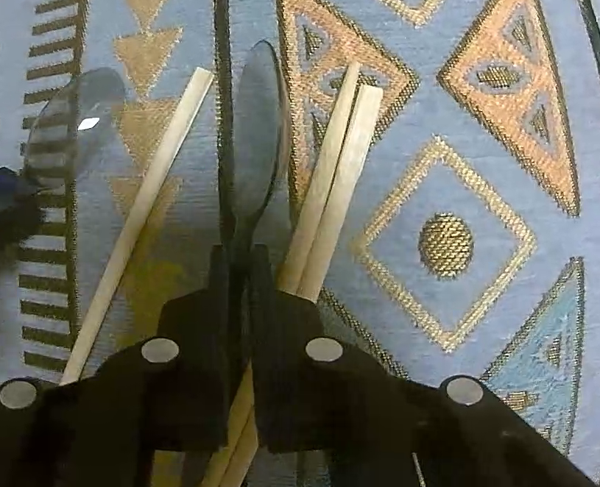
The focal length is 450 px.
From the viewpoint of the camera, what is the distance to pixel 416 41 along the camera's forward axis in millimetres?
133

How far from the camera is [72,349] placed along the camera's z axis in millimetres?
154

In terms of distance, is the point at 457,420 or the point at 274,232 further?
the point at 274,232

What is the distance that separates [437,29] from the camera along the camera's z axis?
13.1 centimetres

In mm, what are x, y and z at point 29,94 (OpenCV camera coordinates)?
(-113, -59, 157)

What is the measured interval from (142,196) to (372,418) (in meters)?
0.11

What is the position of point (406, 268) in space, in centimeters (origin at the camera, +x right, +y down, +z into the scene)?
(3.2, 0.8, 13.5)

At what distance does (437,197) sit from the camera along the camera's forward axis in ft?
0.44

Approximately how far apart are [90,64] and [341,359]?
14.3cm

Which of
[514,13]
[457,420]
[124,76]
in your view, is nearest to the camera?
[457,420]

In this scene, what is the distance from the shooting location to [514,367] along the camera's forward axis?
0.13m

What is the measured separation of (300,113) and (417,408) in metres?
0.10

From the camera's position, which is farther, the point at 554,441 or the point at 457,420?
the point at 554,441

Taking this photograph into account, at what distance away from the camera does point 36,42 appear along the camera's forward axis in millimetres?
157

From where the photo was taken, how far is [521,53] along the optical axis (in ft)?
0.42

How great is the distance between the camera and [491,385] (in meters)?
0.13

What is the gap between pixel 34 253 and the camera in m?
0.16

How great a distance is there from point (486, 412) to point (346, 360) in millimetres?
29

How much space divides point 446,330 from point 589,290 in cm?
5.0

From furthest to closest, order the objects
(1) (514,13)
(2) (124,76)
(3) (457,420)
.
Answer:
(2) (124,76)
(1) (514,13)
(3) (457,420)

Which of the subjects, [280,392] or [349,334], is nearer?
[280,392]

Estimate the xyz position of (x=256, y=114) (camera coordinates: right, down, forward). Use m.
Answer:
(-0.014, -0.041, 0.141)

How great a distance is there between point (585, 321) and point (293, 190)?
0.11 metres
